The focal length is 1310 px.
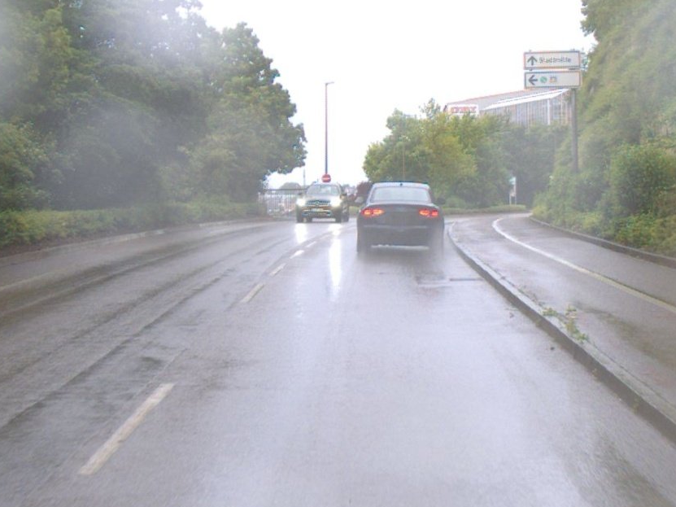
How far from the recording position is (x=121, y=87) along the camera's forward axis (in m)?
34.4

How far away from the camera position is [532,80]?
3383 centimetres

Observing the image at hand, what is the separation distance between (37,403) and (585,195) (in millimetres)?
24865

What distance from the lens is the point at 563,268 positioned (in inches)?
773

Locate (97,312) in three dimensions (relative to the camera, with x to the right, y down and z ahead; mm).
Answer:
(-2574, 603, 14274)

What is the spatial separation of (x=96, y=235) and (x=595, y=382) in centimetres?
2075

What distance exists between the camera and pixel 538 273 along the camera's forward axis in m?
18.8

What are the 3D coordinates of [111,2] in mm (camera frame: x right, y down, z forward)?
(-6202, -6557, 35854)

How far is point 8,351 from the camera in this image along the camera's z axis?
38.2ft

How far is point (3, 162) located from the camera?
2787cm

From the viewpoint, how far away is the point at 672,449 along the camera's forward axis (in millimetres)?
7491

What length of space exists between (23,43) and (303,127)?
146 ft

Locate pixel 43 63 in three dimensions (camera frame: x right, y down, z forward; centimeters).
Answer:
(-461, -284, 2065)

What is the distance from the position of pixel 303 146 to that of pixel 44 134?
33.8 metres

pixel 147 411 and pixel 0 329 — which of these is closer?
pixel 147 411

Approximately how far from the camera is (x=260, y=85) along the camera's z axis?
63562 millimetres

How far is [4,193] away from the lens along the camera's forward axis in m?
27.8

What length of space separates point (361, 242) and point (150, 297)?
9.33 meters

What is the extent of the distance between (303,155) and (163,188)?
930 inches
